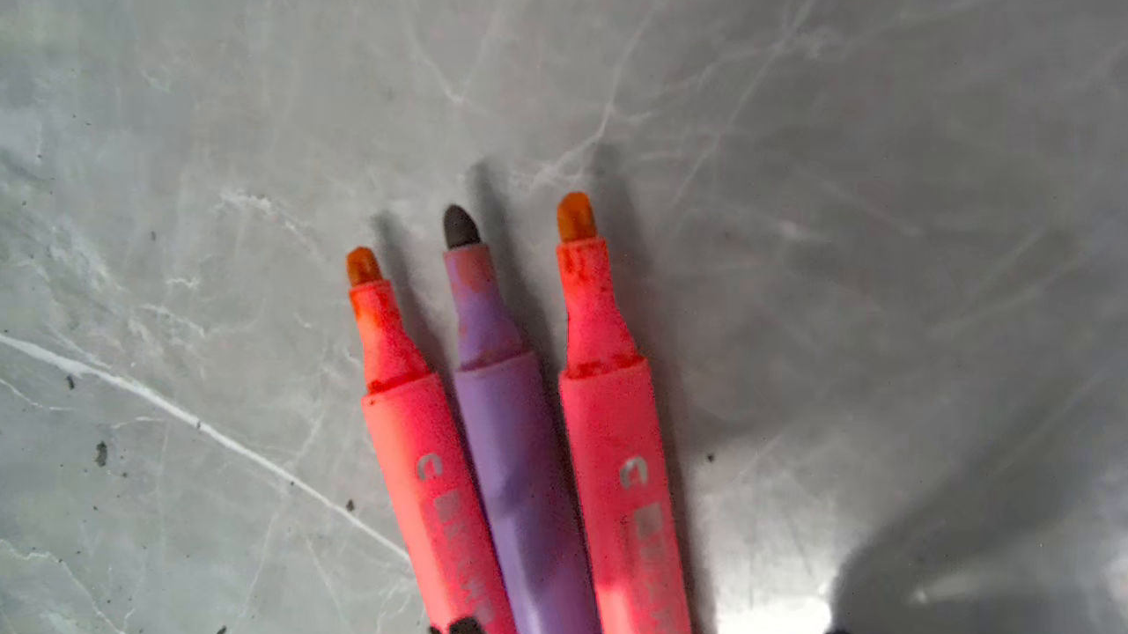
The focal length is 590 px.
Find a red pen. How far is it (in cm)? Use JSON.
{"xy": [622, 490], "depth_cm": 9.9}
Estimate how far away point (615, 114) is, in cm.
9.8
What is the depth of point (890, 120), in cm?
8.1
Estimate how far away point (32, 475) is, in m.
0.24
